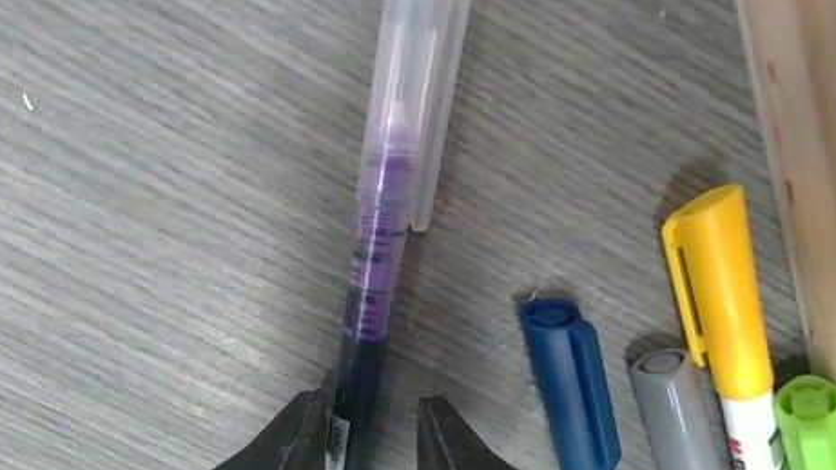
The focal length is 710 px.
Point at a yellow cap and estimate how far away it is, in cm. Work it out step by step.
Location: (706, 233)
Edges: (700, 197), (733, 397)
Size in the image = sqrt((733 - 700)**2 + (397 - 197)**2) = 203 px
True size ~ 4.0 cm
Distance from the camera = focal length * true size / size in the image = 710 * 4.0 / 203 = 14.0 cm
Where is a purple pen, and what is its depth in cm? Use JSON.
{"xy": [423, 8], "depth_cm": 12.0}
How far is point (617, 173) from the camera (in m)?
0.135
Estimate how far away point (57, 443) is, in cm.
15.9
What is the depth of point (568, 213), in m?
0.138
